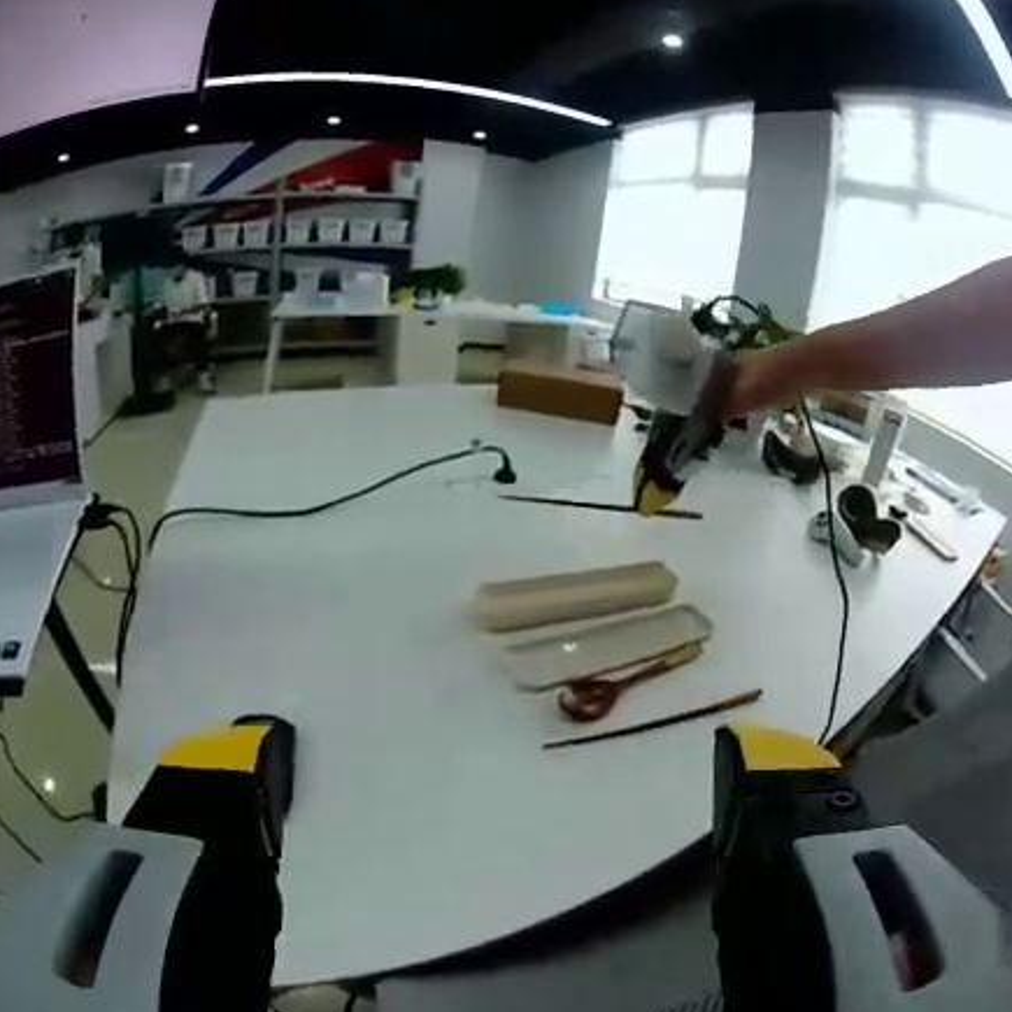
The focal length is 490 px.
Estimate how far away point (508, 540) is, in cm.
64.7
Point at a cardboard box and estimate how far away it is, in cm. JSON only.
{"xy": [559, 392], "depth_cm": 116.8}
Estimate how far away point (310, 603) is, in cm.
48.2
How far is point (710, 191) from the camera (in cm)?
319.2
